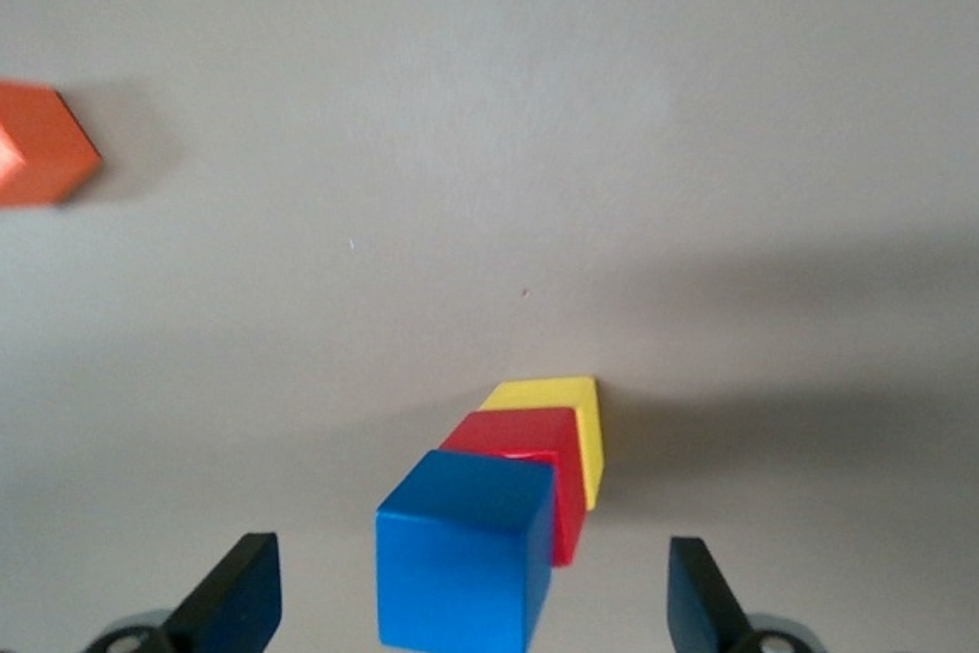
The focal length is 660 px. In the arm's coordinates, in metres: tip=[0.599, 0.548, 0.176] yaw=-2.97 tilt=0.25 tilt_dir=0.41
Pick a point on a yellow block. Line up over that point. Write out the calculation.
Yellow block: pixel (564, 392)
Spot straight below the gripper: (523, 481)
Offset right in the picture ≈ -0.007 m, after correcting for the viewing angle (in raw pixels, the point is right of the landing spot)
Offset up in the picture ≈ -0.004 m
Picture right, in the arm's axes = (cos(yaw), sin(yaw)) = (cos(-2.97), sin(-2.97)) = (-0.985, -0.171)
Picture up, in the arm's axes = (-sin(yaw), cos(yaw)) = (0.171, -0.985)
Move = offset right * picture right + offset up * picture up = -0.007 * (-0.985, -0.171) + (-0.004) * (0.171, -0.985) = (0.006, 0.005) m
Target = tip + move = (0.599, 0.548) + (0.006, 0.005) = (0.605, 0.553) m
Length of the move = sqrt(0.006^2 + 0.005^2) = 0.008 m
Lined up before the move (within 0.02 m)? 0.008 < 0.02, so yes
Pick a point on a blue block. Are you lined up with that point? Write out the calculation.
Blue block: pixel (465, 525)
Spot straight below the gripper: (523, 481)
Offset right in the picture ≈ -0.011 m
Offset up in the picture ≈ -0.004 m
Picture right, in the arm's axes = (cos(yaw), sin(yaw)) = (cos(-2.97), sin(-2.97)) = (-0.985, -0.171)
Picture up, in the arm's axes = (-sin(yaw), cos(yaw)) = (0.171, -0.985)
Move = offset right * picture right + offset up * picture up = -0.011 * (-0.985, -0.171) + (-0.004) * (0.171, -0.985) = (0.010, 0.006) m
Target = tip + move = (0.599, 0.548) + (0.010, 0.006) = (0.609, 0.554) m
Length of the move = sqrt(0.010^2 + 0.006^2) = 0.012 m
Lined up (within 0.02 m)? 0.012 < 0.02, so yes
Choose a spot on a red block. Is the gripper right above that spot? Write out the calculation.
Red block: pixel (533, 435)
Spot straight below the gripper: (523, 481)
Offset right in the picture ≈ -0.008 m
Offset up in the picture ≈ -0.004 m
Picture right, in the arm's axes = (cos(yaw), sin(yaw)) = (cos(-2.97), sin(-2.97)) = (-0.985, -0.171)
Picture up, in the arm's axes = (-sin(yaw), cos(yaw)) = (0.171, -0.985)
Move = offset right * picture right + offset up * picture up = -0.008 * (-0.985, -0.171) + (-0.004) * (0.171, -0.985) = (0.007, 0.005) m
Target = tip + move = (0.599, 0.548) + (0.007, 0.005) = (0.606, 0.553) m
Length of the move = sqrt(0.007^2 + 0.005^2) = 0.009 m
Lined up (within 0.02 m)? 0.009 < 0.02, so yes
